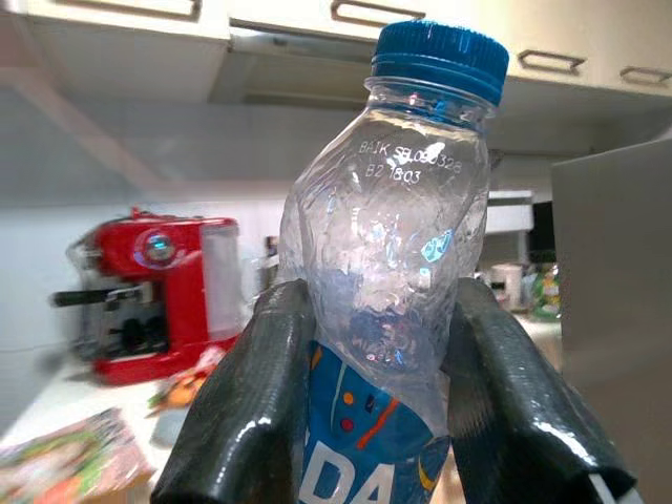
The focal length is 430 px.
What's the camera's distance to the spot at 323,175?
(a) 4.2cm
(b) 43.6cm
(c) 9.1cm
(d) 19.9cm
c
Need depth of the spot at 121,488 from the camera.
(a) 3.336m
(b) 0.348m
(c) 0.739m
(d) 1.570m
b
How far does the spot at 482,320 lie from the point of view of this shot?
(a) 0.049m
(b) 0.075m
b
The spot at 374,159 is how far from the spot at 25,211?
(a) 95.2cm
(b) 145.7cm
a
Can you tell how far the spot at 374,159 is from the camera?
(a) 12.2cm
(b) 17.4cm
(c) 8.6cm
c
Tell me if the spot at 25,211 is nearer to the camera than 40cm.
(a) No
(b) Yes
a
